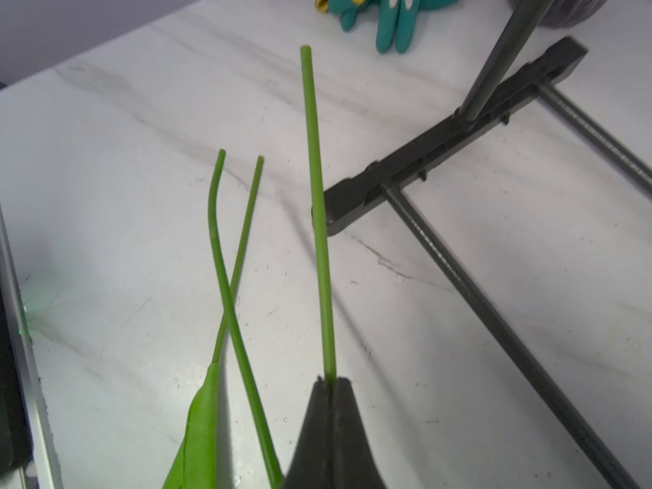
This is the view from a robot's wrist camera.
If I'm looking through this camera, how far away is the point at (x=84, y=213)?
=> 25 cm
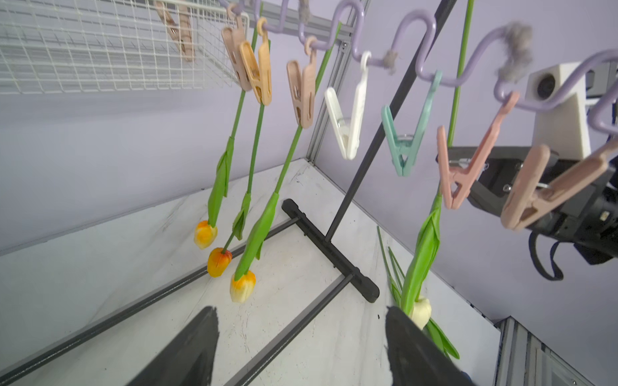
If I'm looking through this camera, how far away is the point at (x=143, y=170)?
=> 47 cm
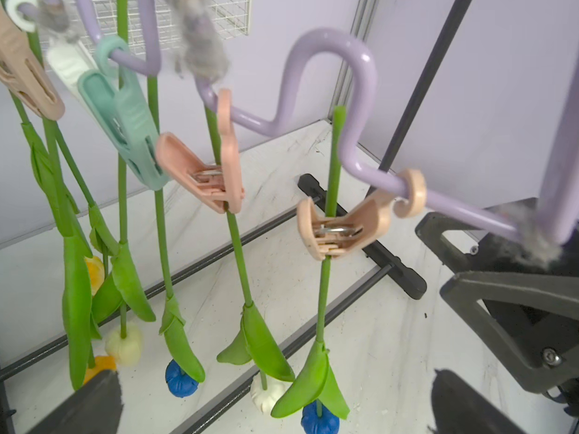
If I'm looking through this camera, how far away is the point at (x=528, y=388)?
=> 17 cm
